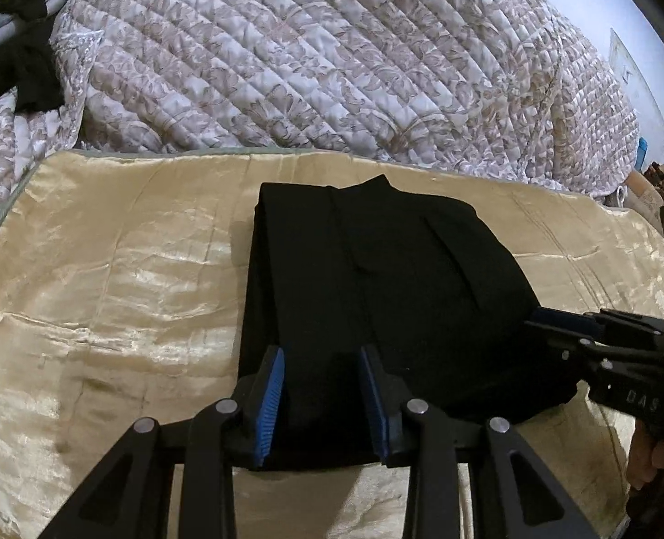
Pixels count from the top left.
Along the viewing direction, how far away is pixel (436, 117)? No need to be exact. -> Approximately 34 cm.
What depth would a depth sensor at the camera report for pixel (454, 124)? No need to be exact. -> Approximately 36 cm.
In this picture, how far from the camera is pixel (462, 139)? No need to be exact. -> Approximately 39 cm.
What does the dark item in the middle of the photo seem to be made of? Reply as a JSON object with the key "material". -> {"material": "fabric"}
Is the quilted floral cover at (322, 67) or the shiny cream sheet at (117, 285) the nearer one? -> The shiny cream sheet.
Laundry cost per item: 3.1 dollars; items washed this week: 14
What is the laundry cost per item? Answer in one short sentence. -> The laundry cost per item is 3.1 dollars.
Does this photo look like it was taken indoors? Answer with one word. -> Yes
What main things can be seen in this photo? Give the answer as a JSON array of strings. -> ["folded black garment", "shiny gold sheet", "quilted floral cover", "black grippers", "part of a hand"]
